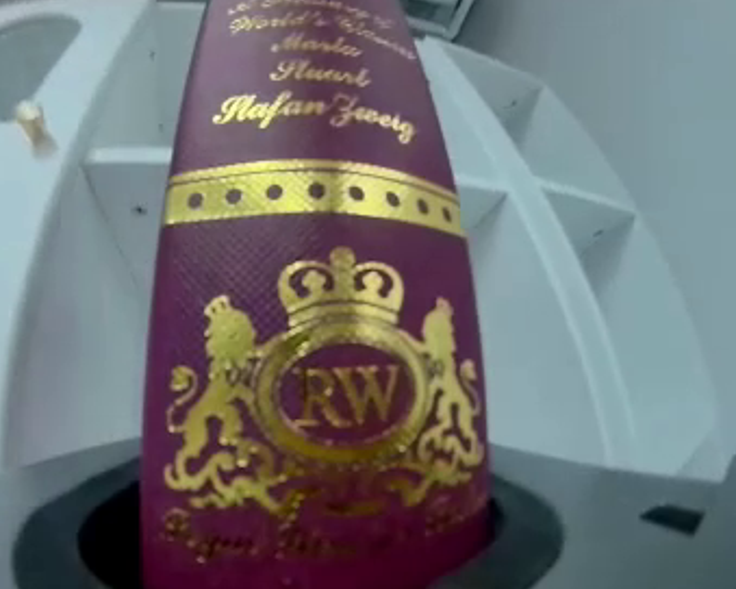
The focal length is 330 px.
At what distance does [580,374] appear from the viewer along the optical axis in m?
0.27

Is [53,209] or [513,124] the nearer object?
[53,209]

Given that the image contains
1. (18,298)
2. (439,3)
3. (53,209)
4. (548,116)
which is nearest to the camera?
(18,298)

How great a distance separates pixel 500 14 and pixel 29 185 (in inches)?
55.60

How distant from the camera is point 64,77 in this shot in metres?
0.16

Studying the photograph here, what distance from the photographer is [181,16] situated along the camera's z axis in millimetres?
297

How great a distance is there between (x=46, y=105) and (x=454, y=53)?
1.846 ft

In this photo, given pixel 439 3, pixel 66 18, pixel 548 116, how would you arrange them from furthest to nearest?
pixel 439 3, pixel 548 116, pixel 66 18

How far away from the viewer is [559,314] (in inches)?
11.38

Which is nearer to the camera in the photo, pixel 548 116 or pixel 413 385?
pixel 413 385

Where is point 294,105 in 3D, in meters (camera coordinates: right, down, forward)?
(-0.015, -0.043, 0.065)

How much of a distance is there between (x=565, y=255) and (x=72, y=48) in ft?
1.68

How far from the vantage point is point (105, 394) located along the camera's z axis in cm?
21.7

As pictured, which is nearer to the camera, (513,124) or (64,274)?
(64,274)

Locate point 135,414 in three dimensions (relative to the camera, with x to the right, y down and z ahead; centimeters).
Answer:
(-25.1, 14.2, 29.9)

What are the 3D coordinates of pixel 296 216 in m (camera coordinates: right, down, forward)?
(-0.013, -0.015, 0.061)

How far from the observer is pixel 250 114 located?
0.209 feet

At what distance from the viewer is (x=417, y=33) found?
3.240ft

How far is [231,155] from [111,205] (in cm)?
23.0

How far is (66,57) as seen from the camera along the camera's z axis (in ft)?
0.56

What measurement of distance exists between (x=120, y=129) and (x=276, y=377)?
0.33m

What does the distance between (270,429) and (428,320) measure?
0.04 m

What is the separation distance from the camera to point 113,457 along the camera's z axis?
0.07 meters
